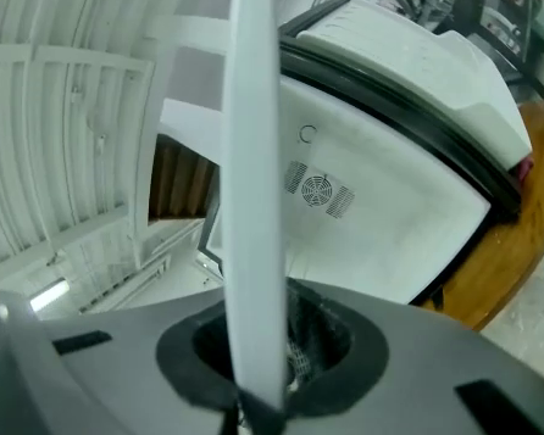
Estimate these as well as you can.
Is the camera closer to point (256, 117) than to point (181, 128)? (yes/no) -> yes
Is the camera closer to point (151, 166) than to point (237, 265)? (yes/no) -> no
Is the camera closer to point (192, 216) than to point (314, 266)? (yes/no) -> no
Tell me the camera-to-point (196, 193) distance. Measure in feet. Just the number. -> 8.7
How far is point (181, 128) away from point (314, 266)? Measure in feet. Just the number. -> 5.9
